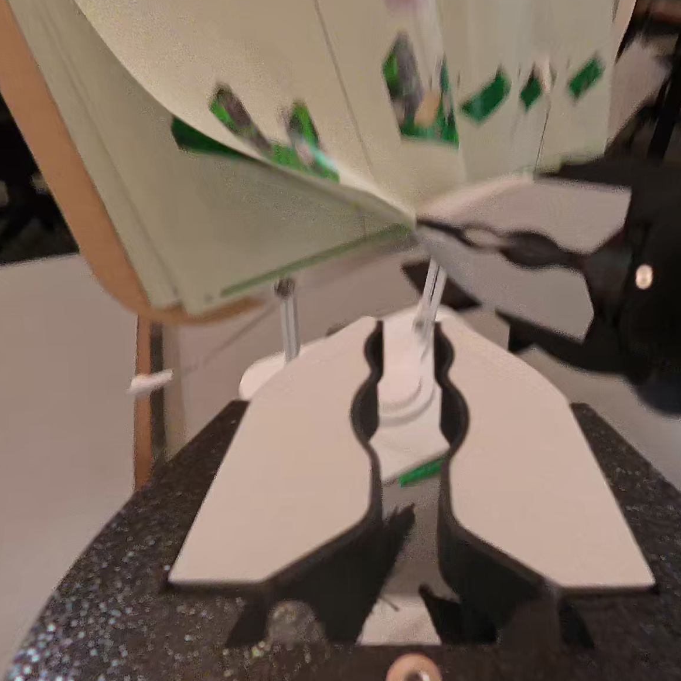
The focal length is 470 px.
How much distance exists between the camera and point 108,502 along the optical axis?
0.30m

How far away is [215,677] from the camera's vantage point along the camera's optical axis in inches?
2.02

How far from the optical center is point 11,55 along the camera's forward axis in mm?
199

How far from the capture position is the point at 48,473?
326mm

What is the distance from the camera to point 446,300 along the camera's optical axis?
1.695ft

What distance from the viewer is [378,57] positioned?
0.789 feet

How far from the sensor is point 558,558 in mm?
62

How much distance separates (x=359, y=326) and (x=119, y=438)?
276 mm

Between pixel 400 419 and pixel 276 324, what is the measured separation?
0.18 m

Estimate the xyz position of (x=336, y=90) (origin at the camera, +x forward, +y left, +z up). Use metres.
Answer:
(0.238, 0.000, 0.122)

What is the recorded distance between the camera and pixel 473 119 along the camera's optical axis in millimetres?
295

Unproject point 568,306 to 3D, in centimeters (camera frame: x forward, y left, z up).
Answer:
(19.4, -10.0, 1.5)

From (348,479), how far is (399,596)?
0.824 ft

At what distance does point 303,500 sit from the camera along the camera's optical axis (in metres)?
0.07

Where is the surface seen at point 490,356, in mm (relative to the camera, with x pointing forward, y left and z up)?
(105, -35, -4)
